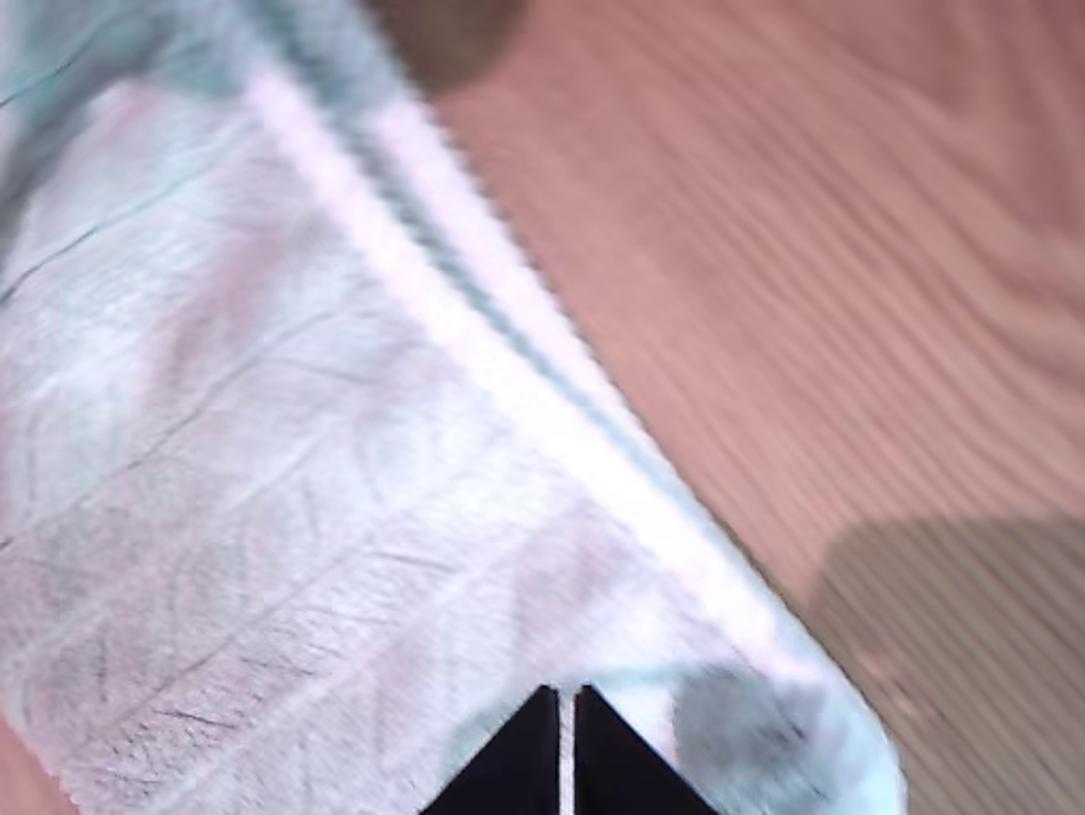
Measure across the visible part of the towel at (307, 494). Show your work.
Actual size: about 14.9 cm
Endpoints: (4, 715), (560, 311)
Size in the image = sqrt((560 - 4)^2 + (715 - 311)^2) = 687 px
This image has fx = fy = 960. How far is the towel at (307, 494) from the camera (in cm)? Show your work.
Distance = focal length * actual size / size in the image = 960 * 14.9 / 687 = 20.8 cm
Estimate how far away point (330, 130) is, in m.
0.199
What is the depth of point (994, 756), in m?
0.186
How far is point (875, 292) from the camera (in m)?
0.192
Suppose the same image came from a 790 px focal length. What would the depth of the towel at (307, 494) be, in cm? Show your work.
Distance = focal length * actual size / size in the image = 790 * 14.9 / 687 = 17.1 cm
